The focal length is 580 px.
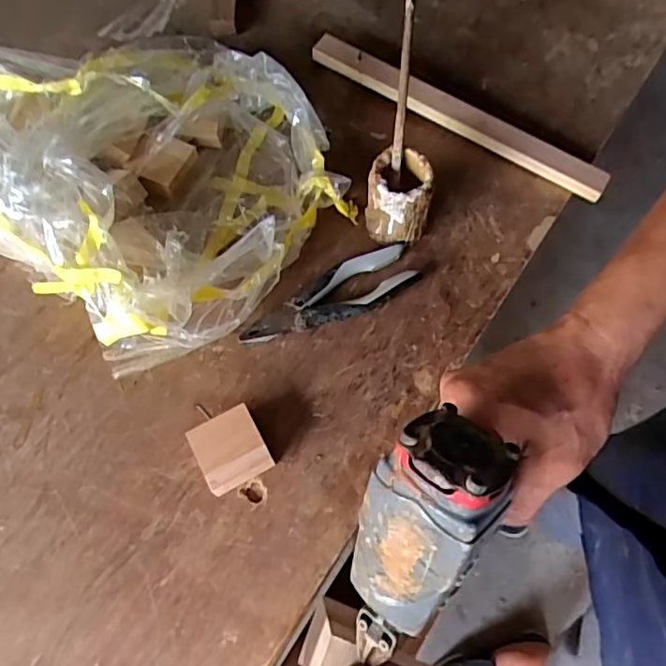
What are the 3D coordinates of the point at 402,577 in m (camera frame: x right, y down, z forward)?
(0.033, 0.117, 0.280)

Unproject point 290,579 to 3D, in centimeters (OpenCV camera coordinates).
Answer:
(-3.6, 21.4, 50.8)

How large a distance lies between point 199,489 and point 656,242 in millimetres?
421

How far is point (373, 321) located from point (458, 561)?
36.0 cm

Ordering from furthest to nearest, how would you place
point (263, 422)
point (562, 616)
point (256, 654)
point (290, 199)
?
point (562, 616) → point (290, 199) → point (263, 422) → point (256, 654)

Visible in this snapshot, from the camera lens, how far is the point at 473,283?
0.62m

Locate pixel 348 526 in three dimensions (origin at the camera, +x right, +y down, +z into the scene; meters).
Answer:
(0.014, 0.174, 0.523)

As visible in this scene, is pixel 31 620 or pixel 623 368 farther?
pixel 31 620

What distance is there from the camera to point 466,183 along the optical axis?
2.194 feet

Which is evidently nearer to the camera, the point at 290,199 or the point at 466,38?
the point at 290,199

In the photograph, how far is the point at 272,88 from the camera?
2.050 ft

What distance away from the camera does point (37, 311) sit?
0.60 meters

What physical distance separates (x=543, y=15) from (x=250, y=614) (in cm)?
77.0

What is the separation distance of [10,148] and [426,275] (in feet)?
1.40

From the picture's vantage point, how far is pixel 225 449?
1.713 feet

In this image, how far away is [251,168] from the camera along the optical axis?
673 millimetres

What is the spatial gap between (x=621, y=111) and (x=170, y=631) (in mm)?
741

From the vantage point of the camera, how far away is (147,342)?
0.53 m

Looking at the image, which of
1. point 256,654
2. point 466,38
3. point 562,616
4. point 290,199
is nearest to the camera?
point 256,654

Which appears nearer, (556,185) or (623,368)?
(623,368)

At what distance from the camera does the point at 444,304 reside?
0.61 metres

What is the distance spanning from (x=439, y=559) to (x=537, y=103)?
60.2 centimetres

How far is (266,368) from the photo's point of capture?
58.9 centimetres
